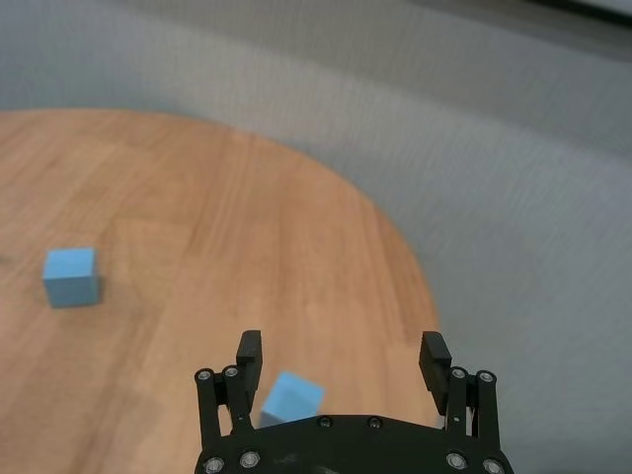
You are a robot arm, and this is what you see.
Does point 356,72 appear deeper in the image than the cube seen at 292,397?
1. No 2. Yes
2.
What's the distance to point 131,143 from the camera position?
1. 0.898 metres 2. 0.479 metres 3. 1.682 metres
2.
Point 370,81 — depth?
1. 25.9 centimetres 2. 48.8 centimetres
2.
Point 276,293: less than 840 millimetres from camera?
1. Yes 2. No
1.
